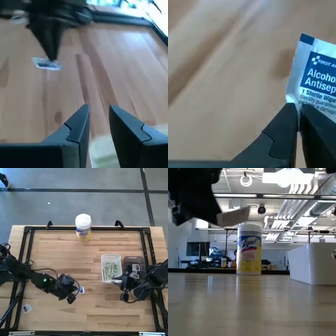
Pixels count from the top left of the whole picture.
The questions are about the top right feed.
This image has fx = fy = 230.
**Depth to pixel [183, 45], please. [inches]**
8.6

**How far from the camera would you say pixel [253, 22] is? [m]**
0.241

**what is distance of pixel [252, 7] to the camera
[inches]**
9.7

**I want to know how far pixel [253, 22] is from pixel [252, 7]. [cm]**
1.9

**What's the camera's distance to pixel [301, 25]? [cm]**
25.2

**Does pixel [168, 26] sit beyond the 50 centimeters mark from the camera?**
No

